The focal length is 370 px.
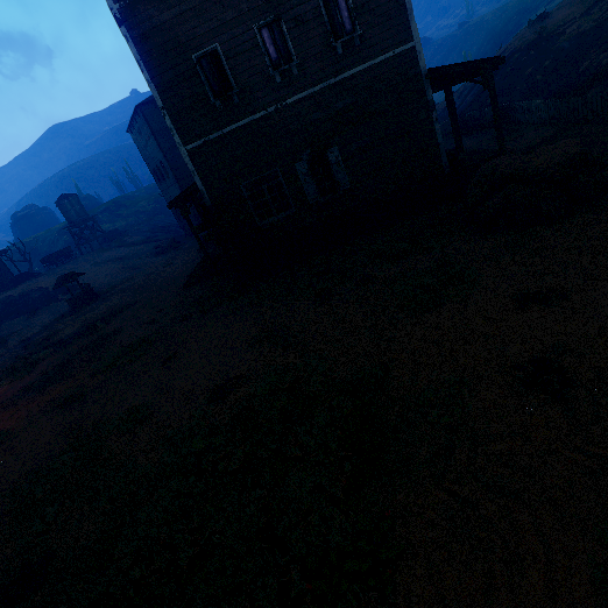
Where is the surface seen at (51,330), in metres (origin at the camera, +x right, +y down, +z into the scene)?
(-15.02, 1.56, 22.13)

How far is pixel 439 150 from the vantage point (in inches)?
494

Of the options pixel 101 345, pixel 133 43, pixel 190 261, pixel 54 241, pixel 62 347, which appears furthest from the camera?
pixel 54 241

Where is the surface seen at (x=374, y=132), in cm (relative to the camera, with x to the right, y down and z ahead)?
(230, -559, 1224)

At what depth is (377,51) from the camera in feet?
37.4

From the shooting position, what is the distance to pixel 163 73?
11421mm

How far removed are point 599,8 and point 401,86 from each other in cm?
2017

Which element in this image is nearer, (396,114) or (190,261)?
(396,114)

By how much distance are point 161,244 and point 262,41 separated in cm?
2662

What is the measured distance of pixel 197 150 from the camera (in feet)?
40.3

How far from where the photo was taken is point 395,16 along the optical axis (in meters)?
11.1

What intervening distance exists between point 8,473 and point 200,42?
1247cm

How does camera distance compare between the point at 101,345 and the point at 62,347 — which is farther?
the point at 62,347

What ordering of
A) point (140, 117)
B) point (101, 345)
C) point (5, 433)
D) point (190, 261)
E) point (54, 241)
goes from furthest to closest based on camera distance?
point (54, 241) → point (140, 117) → point (190, 261) → point (101, 345) → point (5, 433)

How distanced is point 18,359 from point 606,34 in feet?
110

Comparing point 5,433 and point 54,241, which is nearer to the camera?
point 5,433

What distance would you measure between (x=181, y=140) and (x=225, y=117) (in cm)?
162

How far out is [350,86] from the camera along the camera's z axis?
11.7 meters

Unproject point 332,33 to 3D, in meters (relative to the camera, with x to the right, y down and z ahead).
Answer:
(0.86, -8.12, 11.34)

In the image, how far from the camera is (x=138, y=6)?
1077 centimetres

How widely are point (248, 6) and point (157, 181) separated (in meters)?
29.6

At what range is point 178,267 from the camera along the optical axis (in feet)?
78.2

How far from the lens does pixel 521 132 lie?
17.5 meters
